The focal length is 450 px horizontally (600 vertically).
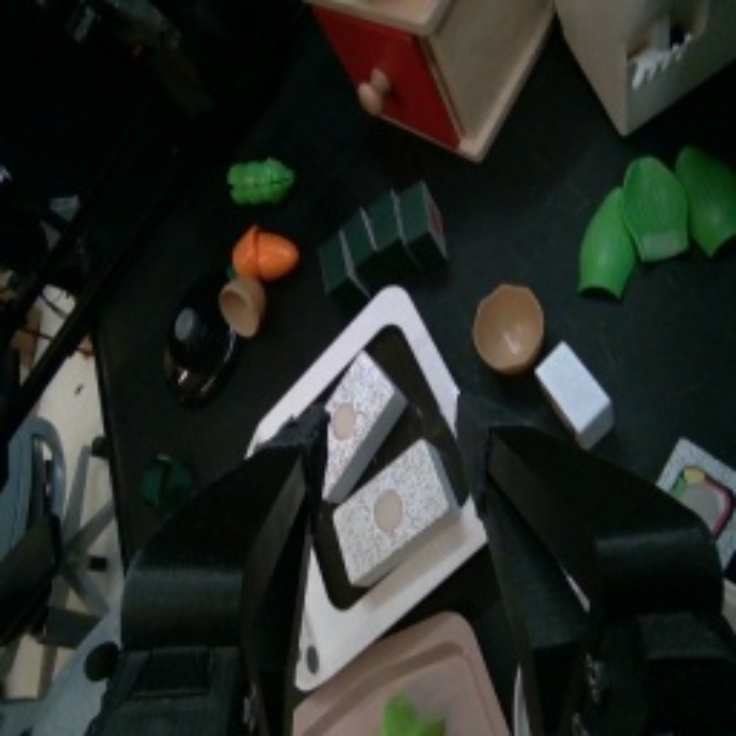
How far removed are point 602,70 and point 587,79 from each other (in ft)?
0.134

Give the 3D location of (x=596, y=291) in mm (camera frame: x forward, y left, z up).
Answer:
(288, -148, 37)

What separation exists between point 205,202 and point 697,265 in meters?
0.493

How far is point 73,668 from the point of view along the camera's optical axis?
0.646m

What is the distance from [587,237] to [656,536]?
0.257m

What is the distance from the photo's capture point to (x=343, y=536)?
0.907 ft

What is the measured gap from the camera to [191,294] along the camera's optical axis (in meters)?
0.488

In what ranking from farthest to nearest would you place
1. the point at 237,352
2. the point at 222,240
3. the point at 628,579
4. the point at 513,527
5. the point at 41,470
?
the point at 41,470 > the point at 222,240 > the point at 237,352 > the point at 513,527 > the point at 628,579

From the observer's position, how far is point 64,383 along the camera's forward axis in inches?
81.57

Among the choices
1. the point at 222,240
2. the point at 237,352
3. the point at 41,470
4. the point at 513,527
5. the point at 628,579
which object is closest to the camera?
the point at 628,579

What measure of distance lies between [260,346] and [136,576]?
0.372m

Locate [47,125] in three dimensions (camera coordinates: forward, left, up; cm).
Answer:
(63.3, 45.2, 26.0)

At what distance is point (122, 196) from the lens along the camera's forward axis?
66.5cm

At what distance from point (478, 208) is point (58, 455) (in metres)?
1.504

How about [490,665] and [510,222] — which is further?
[510,222]

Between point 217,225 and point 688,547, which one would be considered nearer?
point 688,547

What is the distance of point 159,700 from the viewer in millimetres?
66

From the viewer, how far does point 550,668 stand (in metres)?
0.099

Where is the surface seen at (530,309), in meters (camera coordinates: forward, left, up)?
(0.286, -0.104, 0.029)

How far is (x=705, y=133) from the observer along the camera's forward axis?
27.8cm

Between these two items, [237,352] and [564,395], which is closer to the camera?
[564,395]

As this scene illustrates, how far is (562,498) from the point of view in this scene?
8.3cm
